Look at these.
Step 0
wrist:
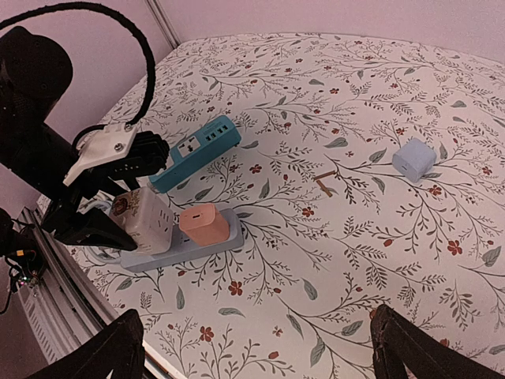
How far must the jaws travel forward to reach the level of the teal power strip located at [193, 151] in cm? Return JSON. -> {"answer_cm": 32.3}
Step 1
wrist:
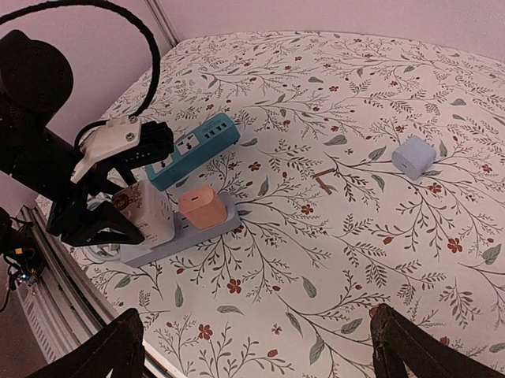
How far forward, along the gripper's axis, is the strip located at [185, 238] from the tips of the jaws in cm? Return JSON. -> {"answer_cm": 20.0}
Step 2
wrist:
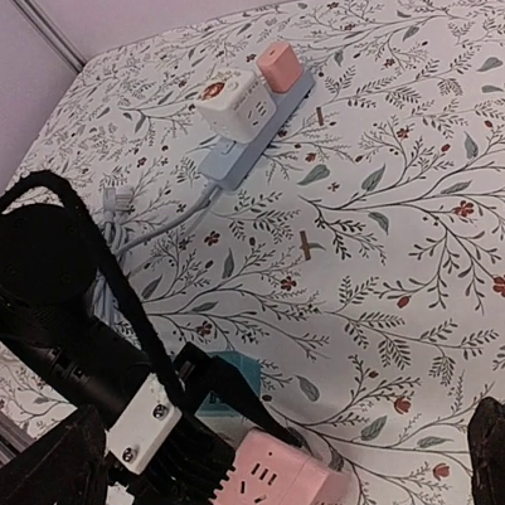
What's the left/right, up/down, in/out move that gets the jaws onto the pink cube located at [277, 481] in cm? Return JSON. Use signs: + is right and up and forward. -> {"right_cm": -0.3, "up_cm": -14.8, "forward_cm": 6.9}
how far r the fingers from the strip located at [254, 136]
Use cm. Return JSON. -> {"answer_cm": 37.2}
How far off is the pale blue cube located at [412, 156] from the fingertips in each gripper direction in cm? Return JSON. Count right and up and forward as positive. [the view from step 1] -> {"right_cm": 18.8, "up_cm": 0.3, "forward_cm": 20.5}
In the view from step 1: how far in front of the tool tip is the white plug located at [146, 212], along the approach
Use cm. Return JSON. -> {"answer_cm": 16.3}
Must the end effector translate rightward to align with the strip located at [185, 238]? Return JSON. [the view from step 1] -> {"answer": false}
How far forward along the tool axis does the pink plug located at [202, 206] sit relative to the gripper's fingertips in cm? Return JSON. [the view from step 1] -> {"answer_cm": 18.4}
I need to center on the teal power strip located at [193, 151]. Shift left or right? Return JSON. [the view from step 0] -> {"answer": "left"}
